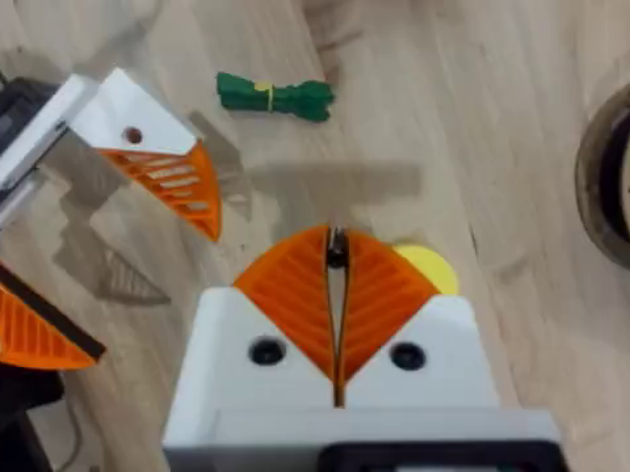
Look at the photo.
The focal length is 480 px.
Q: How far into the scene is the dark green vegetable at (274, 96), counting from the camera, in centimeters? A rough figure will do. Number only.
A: 40
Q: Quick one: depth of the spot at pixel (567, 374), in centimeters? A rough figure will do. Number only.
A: 49
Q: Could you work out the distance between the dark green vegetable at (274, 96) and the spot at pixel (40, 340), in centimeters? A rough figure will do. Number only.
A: 25
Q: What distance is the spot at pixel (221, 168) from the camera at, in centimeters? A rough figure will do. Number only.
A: 43
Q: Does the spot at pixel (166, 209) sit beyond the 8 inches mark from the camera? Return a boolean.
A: True
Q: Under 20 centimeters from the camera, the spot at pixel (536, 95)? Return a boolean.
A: False
